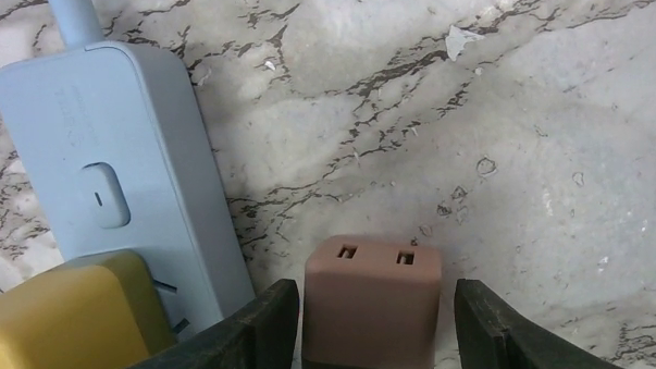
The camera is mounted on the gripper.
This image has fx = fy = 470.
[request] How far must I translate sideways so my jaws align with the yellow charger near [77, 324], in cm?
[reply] 6.8 cm to the left or so.
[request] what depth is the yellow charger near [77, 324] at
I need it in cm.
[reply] Roughly 10.8 cm.
